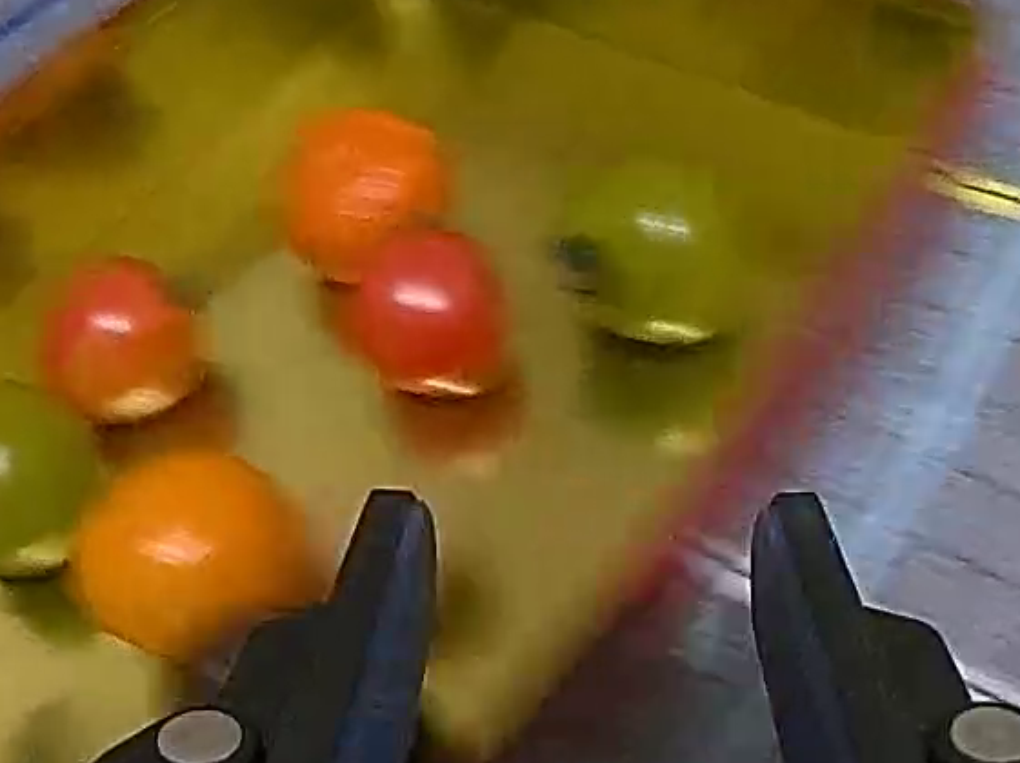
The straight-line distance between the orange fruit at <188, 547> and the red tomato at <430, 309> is 6.2 cm.
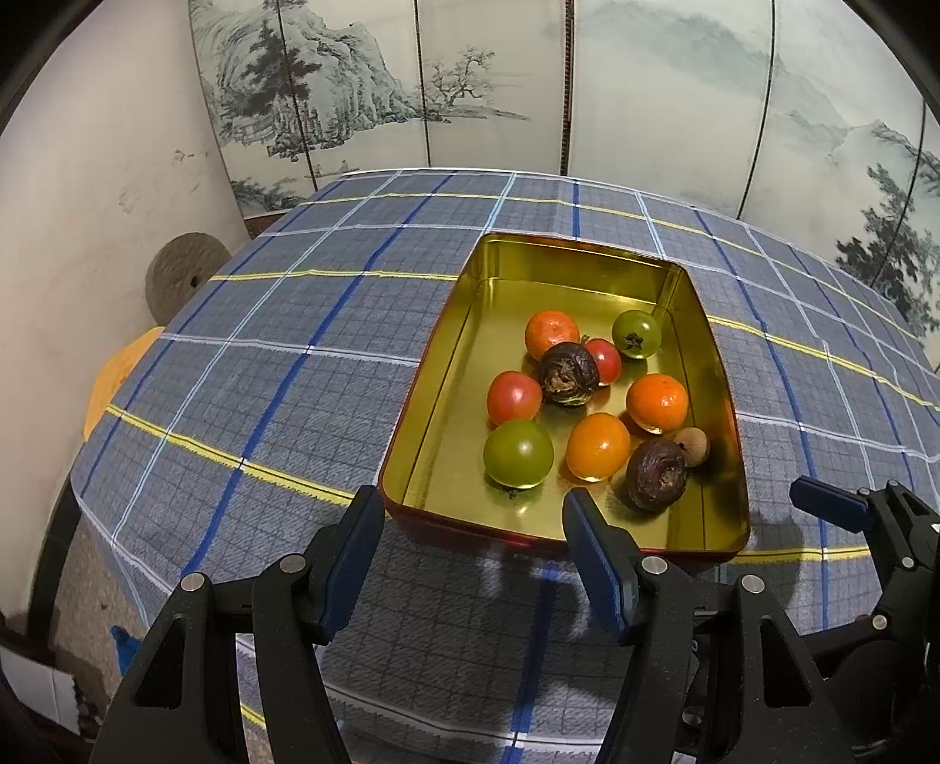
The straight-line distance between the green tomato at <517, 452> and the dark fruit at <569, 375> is 6.0 cm.
